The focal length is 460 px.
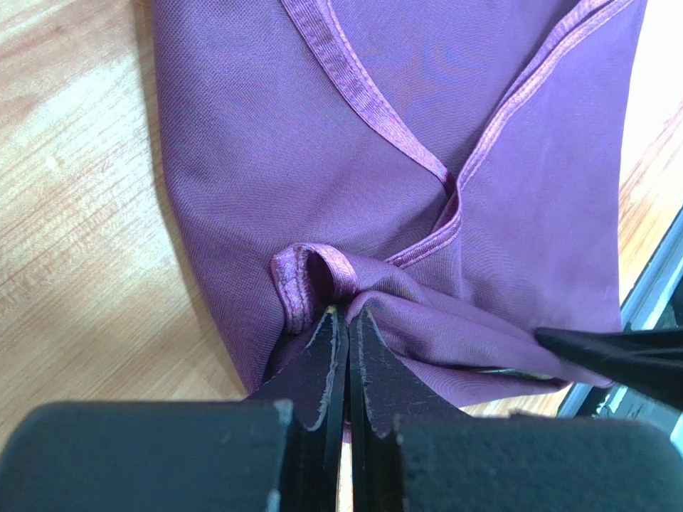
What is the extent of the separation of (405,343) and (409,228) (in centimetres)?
4.3

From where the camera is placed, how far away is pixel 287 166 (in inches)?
5.66

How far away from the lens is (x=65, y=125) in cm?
10.9

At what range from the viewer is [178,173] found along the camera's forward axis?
0.406ft

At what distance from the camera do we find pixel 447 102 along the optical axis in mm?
179

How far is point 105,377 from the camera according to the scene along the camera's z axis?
122 mm

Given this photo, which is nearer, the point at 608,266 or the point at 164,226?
the point at 164,226

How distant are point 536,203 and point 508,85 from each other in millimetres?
57

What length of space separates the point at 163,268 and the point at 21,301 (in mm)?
33

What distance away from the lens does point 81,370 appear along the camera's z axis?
0.118 metres

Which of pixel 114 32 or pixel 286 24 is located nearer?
pixel 114 32

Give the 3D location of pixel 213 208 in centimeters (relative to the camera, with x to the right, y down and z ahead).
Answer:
(-3.6, -1.3, 13.0)

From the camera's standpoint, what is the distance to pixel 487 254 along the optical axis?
0.651ft

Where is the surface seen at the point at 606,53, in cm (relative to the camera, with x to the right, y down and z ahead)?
(13.7, -10.5, 23.5)

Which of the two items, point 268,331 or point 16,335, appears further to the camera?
point 268,331

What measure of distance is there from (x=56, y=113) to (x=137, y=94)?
19 mm

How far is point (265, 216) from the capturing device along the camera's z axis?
140 mm
